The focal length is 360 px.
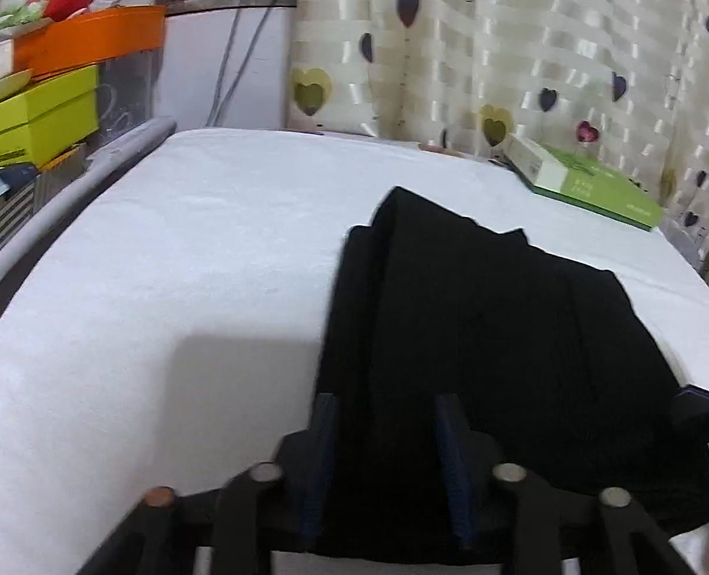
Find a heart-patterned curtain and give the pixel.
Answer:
(566,23)

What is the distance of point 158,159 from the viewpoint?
0.348 metres

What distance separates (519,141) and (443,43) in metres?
0.180

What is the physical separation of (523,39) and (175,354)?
61.9 centimetres

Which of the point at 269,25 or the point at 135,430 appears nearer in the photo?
the point at 135,430

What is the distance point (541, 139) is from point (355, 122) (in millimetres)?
330

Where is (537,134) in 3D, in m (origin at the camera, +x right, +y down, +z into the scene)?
(0.311, -0.273, 0.531)

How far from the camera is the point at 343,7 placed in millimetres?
364

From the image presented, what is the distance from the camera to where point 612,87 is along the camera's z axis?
45.9 centimetres

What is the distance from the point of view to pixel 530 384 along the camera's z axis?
15.8 centimetres

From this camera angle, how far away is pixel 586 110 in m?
0.488

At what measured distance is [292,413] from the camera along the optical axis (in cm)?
14.9

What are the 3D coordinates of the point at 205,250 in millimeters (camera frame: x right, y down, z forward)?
(-101, -26, 229)

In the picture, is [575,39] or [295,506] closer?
[295,506]

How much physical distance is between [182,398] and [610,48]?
2.436ft

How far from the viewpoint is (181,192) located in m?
0.289

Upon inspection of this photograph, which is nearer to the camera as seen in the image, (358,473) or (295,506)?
(295,506)

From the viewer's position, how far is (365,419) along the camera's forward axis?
127 mm
